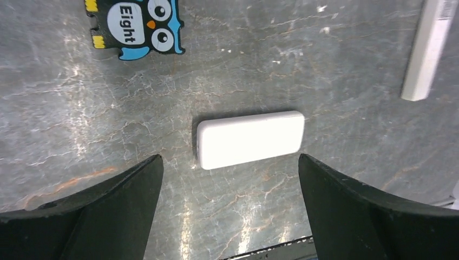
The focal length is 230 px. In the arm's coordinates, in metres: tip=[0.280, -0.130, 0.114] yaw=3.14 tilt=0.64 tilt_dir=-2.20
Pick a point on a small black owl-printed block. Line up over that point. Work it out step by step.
Small black owl-printed block: pixel (139, 24)
Where the gripper would land: (189, 113)
Gap right in the picture ≈ -0.038 m
Gap up in the picture ≈ 0.083 m
Picture right, in the arm's axes = (cos(yaw), sin(yaw)) = (cos(3.14), sin(3.14)) = (-1.000, 0.002)
Picture up, in the arm's axes = (-sin(yaw), cos(yaw)) = (-0.002, -1.000)
Move = gap right × picture right + gap up × picture up = -0.038 × (-1.000, 0.002) + 0.083 × (-0.002, -1.000) = (0.038, -0.083) m
New position = tip + move = (0.280, -0.130) + (0.038, -0.083) = (0.318, -0.213) m
Distance to move = √(0.038² + (-0.083)²) = 0.091 m
Lined up to begin with (within 0.02 m)? 0.091 ≥ 0.02, so no
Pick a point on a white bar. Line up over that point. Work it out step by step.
White bar: pixel (437, 13)
Where the gripper would land: (189, 113)
Gap right in the picture ≈ 0.337 m
Gap up in the picture ≈ 0.103 m
Picture right, in the arm's axes = (cos(yaw), sin(yaw)) = (cos(3.14), sin(3.14)) = (-1.000, 0.002)
Picture up, in the arm's axes = (-sin(yaw), cos(yaw)) = (-0.002, -1.000)
Move = gap right × picture right + gap up × picture up = 0.337 × (-1.000, 0.002) + 0.103 × (-0.002, -1.000) = (-0.337, -0.102) m
New position = tip + move = (0.280, -0.130) + (-0.337, -0.102) = (-0.057, -0.232) m
Distance to move = √((-0.337)² + (-0.102)²) = 0.352 m
Lined up to begin with (within 0.02 m)? 0.352 ≥ 0.02, so no
